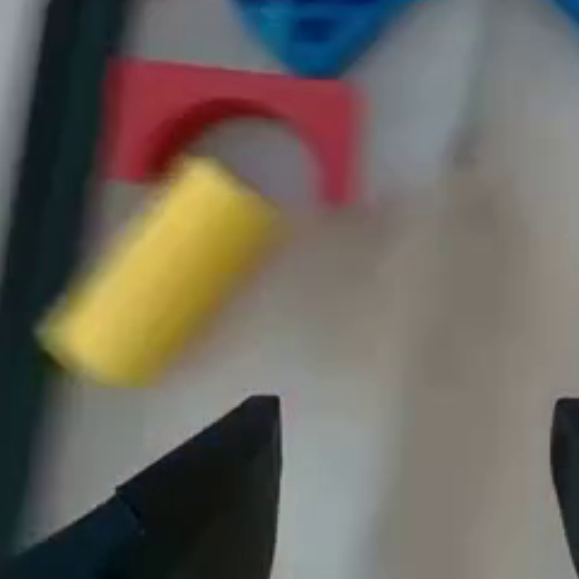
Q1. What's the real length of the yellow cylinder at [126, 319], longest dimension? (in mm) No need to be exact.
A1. About 61 millimeters

